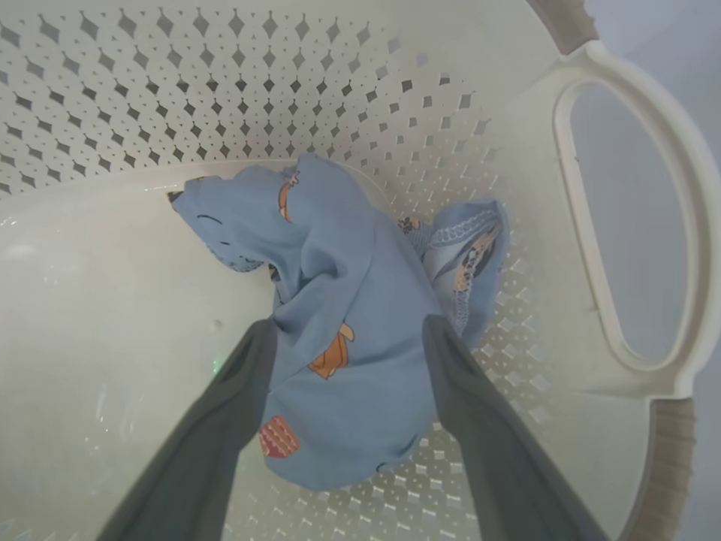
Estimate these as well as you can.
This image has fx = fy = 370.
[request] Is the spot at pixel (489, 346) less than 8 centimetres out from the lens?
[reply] No
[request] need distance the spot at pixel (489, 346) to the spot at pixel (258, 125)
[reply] 14.1 centimetres
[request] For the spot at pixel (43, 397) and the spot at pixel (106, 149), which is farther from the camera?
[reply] The spot at pixel (43, 397)
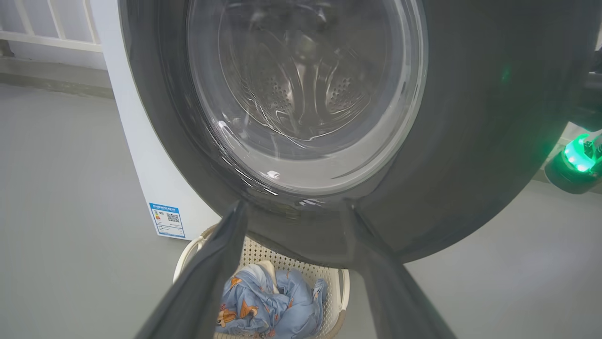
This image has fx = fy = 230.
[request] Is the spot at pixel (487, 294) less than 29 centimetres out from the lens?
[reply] No
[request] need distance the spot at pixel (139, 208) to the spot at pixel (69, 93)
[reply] 98.5 centimetres
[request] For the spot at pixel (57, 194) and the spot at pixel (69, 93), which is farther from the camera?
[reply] The spot at pixel (69, 93)
